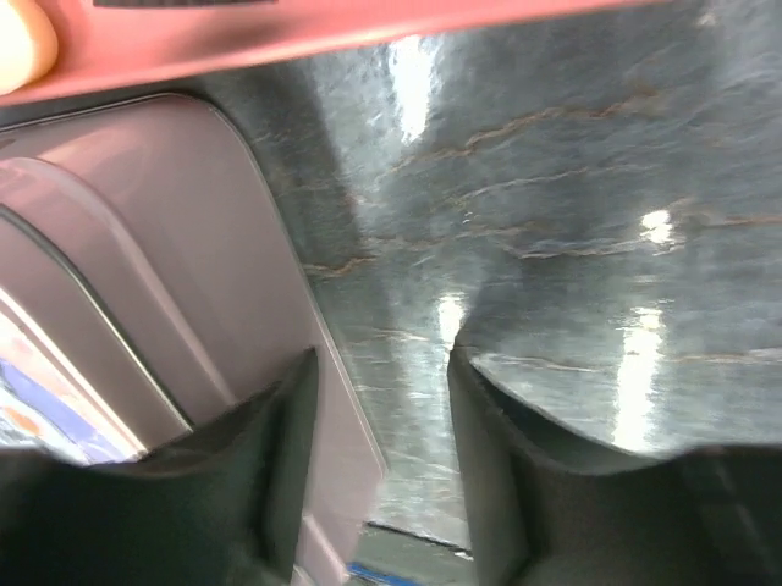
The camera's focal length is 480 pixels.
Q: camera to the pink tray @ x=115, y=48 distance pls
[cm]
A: 11.4
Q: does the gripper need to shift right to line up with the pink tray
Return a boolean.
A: false
